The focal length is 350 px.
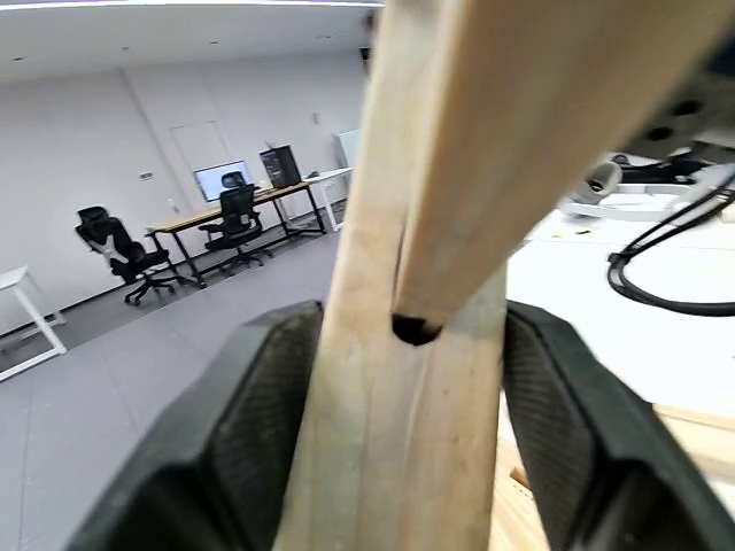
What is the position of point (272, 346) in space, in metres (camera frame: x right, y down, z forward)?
(-0.023, 0.010, 0.068)

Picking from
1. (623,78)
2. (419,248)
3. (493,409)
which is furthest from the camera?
(493,409)

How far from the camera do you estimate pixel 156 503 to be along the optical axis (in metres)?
0.046

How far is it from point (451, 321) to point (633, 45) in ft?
0.181

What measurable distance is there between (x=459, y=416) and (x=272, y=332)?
0.043 meters

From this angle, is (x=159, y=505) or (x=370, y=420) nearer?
(x=159, y=505)

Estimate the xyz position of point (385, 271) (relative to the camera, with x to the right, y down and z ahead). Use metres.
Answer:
(-0.001, -0.005, 0.078)

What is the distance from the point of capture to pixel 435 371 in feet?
0.244

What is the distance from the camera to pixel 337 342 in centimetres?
7.5

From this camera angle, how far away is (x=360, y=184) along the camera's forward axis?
0.084 meters

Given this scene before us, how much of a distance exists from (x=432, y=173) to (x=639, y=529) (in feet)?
0.184

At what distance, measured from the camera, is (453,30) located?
0.031 metres

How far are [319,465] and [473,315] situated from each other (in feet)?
0.147

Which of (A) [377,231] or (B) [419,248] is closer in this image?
(B) [419,248]

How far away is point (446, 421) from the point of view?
73mm

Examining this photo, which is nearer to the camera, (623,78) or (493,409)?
(623,78)

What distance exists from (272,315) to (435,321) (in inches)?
1.44

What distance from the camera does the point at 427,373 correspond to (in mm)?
74

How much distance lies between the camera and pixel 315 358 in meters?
0.077

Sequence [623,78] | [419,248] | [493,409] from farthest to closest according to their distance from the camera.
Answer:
[493,409] > [419,248] > [623,78]

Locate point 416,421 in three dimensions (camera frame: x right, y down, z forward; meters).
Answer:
(0.006, 0.027, 0.073)

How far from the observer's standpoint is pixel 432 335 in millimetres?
76
